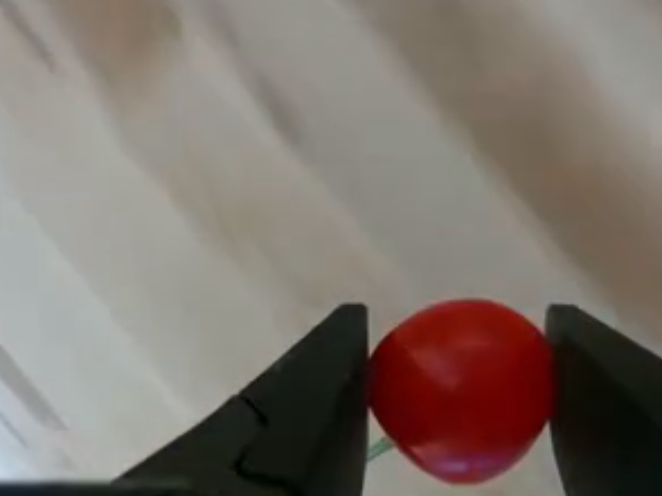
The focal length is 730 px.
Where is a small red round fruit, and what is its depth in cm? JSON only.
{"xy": [462, 393], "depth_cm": 9.4}
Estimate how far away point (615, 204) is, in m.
0.218
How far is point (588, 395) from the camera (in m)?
0.087
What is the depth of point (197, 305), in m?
0.243
